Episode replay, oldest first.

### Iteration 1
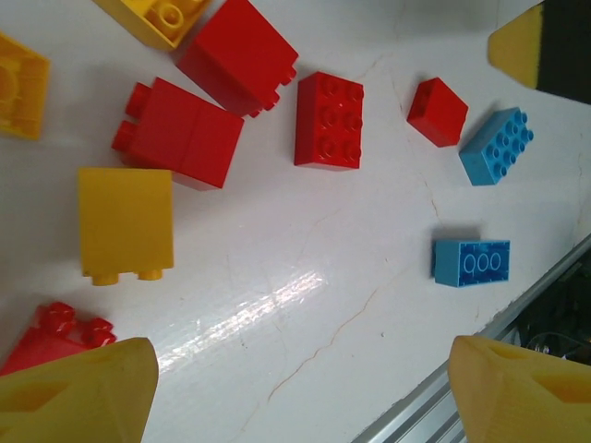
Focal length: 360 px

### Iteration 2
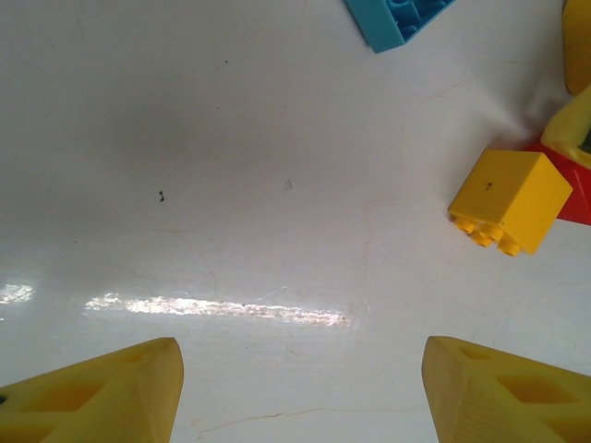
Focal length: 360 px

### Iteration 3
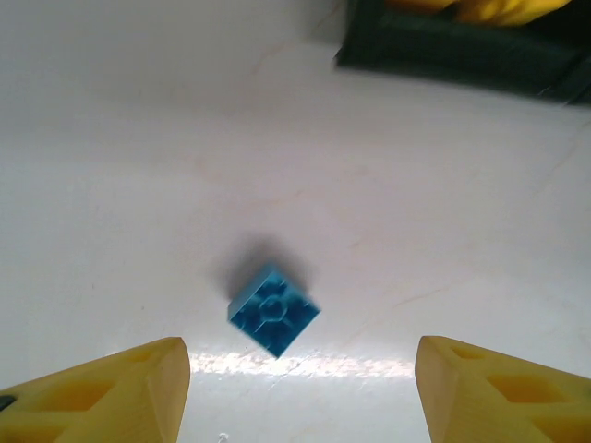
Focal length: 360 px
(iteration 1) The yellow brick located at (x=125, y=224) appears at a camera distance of 13.2 cm.
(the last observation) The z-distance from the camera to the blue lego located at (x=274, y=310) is 17.9 cm.
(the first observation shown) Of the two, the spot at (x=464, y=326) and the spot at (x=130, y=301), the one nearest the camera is the spot at (x=130, y=301).
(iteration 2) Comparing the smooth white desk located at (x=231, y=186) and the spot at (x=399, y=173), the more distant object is the spot at (x=399, y=173).
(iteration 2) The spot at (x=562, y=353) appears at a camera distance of 25.8 cm.
